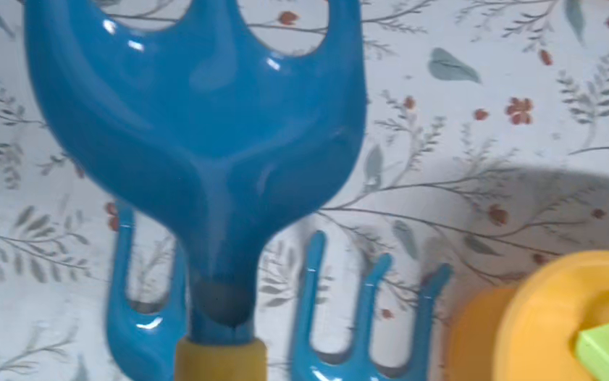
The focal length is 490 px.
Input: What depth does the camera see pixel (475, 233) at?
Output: About 294 millimetres from the camera.
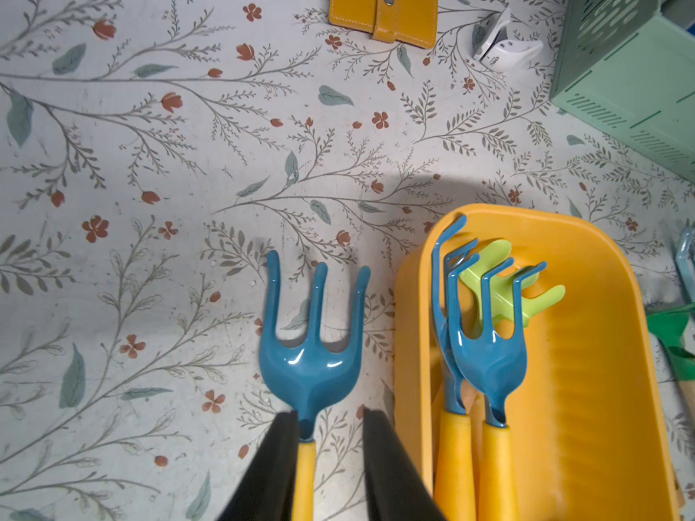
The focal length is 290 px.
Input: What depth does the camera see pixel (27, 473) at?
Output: About 155 millimetres from the camera.
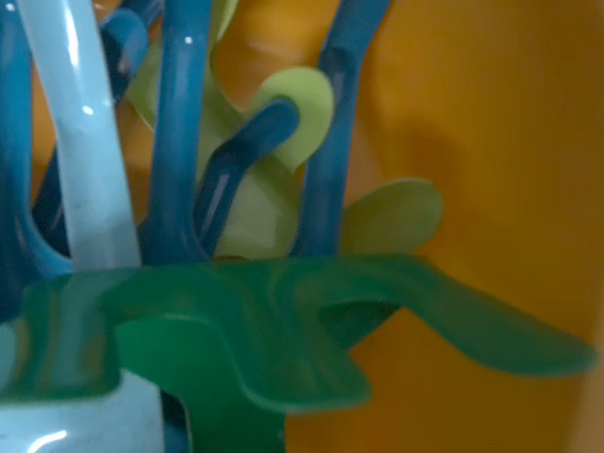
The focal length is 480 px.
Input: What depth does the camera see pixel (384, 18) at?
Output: About 95 millimetres from the camera.
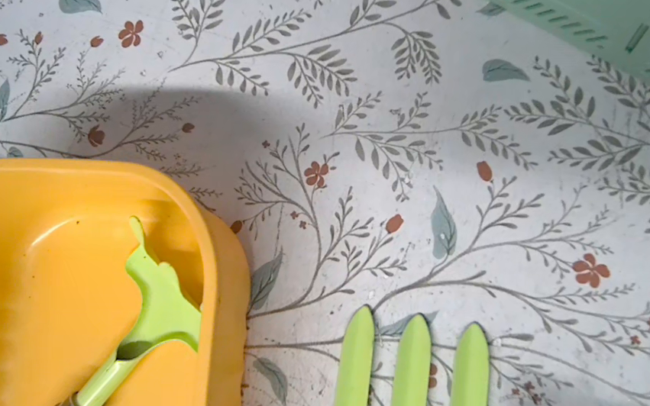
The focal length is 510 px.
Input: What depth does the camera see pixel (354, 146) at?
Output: About 272 millimetres from the camera.
